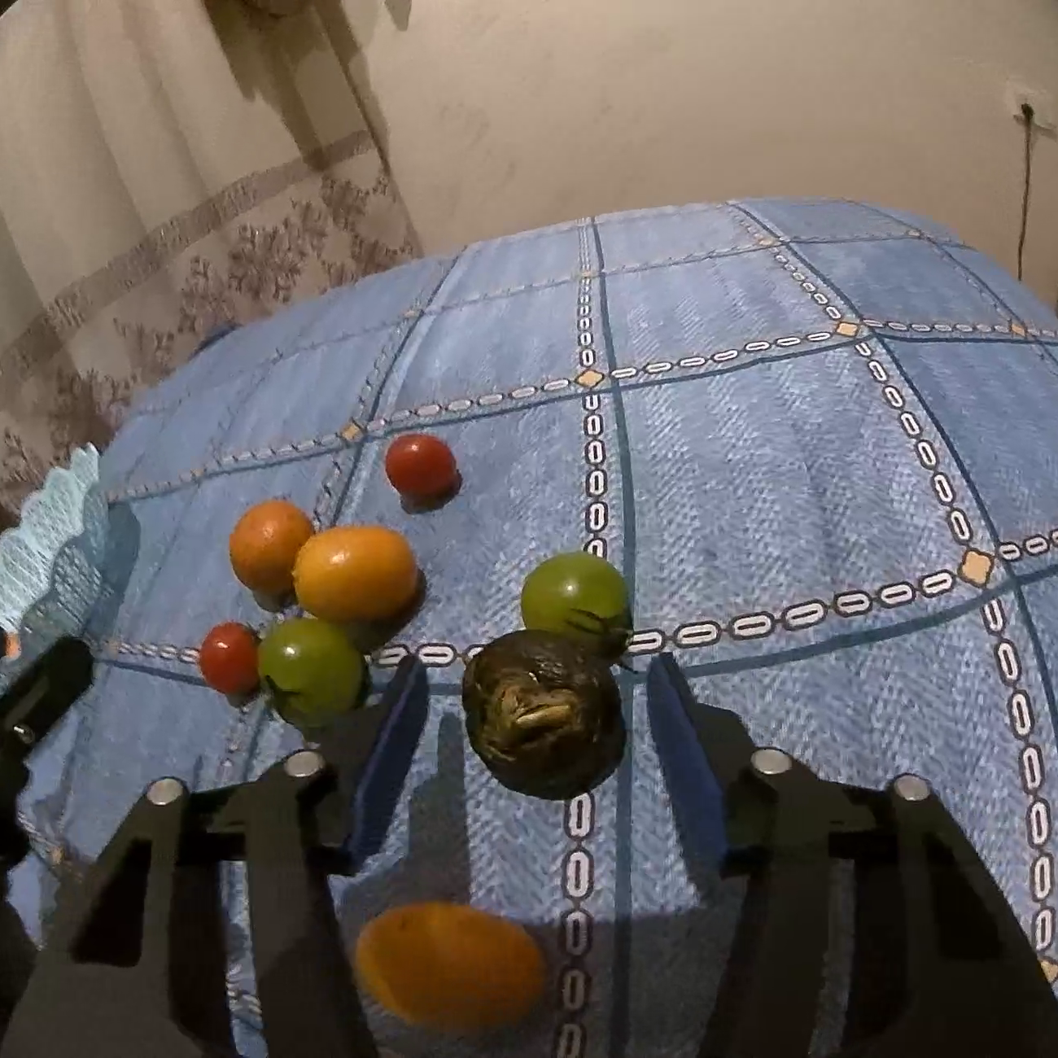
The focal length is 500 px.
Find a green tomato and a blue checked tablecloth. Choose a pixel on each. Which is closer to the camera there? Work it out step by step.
Green tomato: at (573, 595), depth: about 12.7 cm
Blue checked tablecloth: at (828, 489), depth: about 14.7 cm
Compare the depths: 12.7 < 14.7
Closer to the camera: green tomato
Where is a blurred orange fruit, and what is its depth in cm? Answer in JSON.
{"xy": [453, 961], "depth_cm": 7.2}
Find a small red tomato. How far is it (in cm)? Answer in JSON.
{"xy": [229, 656], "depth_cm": 15.3}
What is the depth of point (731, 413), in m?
0.18
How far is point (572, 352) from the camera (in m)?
0.24
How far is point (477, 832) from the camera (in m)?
0.12
